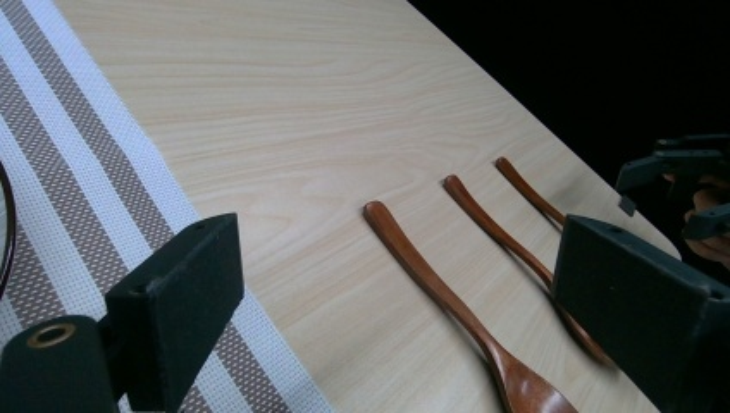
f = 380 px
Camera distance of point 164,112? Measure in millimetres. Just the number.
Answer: 208
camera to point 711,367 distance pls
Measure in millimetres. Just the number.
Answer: 61
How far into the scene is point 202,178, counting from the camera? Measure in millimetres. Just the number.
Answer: 192
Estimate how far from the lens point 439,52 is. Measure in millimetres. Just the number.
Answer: 513
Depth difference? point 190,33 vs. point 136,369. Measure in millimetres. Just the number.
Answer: 207
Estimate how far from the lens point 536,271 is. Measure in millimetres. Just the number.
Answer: 266
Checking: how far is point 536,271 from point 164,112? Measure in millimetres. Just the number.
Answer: 261
